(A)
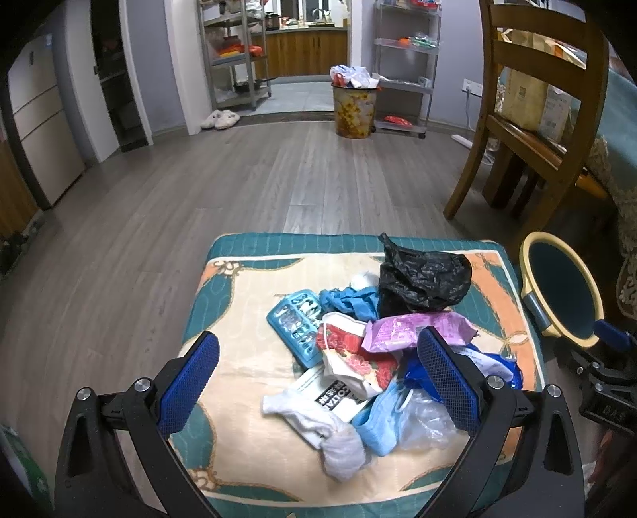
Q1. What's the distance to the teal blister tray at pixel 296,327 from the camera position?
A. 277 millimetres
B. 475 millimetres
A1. A.

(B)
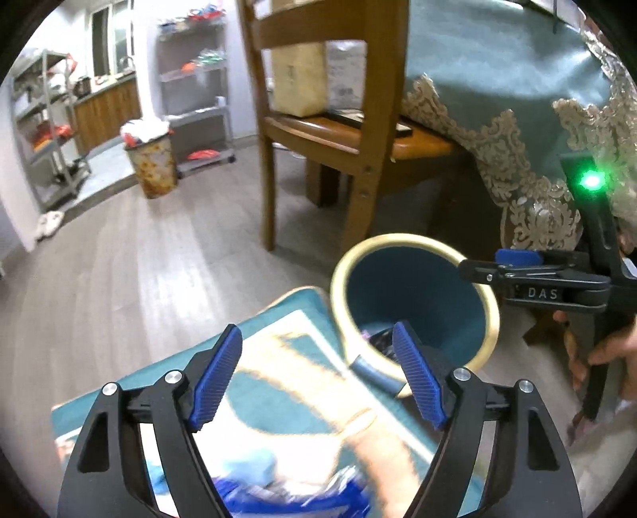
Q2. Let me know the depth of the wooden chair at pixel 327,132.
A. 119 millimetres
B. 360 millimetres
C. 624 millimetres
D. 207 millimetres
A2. B.

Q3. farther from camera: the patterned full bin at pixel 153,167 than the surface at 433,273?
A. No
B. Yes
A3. B.

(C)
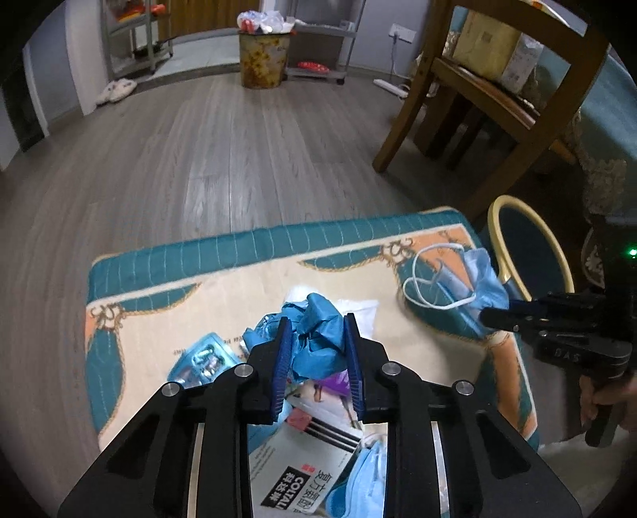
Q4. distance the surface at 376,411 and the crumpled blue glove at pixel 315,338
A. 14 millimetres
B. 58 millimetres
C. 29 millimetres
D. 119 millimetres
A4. B.

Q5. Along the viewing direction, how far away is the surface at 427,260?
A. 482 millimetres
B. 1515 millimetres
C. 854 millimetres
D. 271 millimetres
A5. D.

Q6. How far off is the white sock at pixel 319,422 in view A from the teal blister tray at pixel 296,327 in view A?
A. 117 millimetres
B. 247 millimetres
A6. A.

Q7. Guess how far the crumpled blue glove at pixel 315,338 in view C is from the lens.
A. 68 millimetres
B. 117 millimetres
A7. B.

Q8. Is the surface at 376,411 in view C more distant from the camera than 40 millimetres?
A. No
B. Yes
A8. B.

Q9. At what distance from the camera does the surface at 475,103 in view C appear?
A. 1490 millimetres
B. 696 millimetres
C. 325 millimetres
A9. C.

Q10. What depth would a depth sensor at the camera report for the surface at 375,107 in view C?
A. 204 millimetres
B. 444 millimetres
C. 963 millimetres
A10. C.

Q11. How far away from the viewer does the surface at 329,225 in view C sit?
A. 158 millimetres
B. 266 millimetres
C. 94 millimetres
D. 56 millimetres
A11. B.

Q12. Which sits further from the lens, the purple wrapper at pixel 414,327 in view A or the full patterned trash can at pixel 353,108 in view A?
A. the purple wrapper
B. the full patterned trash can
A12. B.

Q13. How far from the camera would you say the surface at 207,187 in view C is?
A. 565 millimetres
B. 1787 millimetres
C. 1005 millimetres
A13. A.

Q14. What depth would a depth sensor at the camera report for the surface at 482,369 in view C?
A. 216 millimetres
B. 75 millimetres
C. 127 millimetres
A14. A.

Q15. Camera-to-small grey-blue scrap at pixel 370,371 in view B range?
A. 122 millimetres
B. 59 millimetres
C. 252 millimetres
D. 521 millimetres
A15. C.

